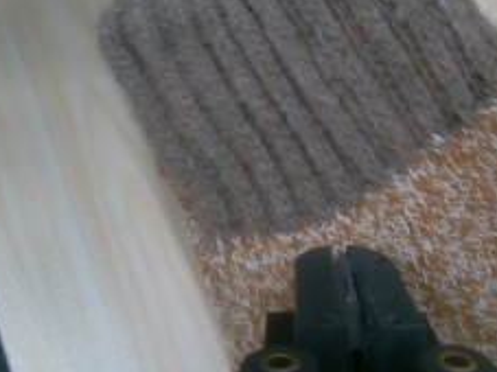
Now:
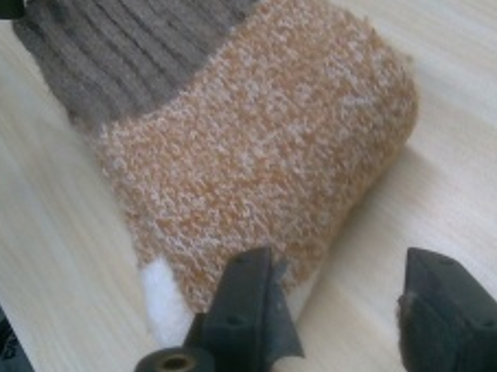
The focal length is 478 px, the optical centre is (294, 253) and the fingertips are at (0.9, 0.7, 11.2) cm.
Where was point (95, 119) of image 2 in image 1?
[205, 221]
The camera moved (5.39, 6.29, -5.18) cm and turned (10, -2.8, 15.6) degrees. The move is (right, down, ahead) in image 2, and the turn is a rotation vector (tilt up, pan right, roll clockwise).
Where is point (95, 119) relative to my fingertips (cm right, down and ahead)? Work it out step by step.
Same point in image 1: (205, 221)
Lens distortion: small
Corrected for the turn = (205, 221) rotated by (-10, 2.8, -15.6) degrees = (234, 326)
Parallax in y = 326 − 119 = 207 px
Pixels from centre = 326 − 253 = 73 px
Depth = (focal length × move down − pixels from centre × move ahead) / parallax = (478 × 6.29 − 73 × (-5.18)) / 207 = (3006.62 − (-378.14)) / 207 = 3384.76 / 207 = 16.4 cm
Right of the camera = (x − centre x) × depth / focal length = (95 − 294) × 16.4 / 478 = -6.8 cm
Down from the camera = (y − centre y) × depth / focal length = (119 − 253) × 16.4 / 478 = -4.6 cm
Offset = (right, down, depth) − fingertips = (-6.8, -4.6, 16.4) − (0.9, 0.7, 11.2) = (-7.7, -5.3, 5.2) cm
Is that point where the fingertips would close? no
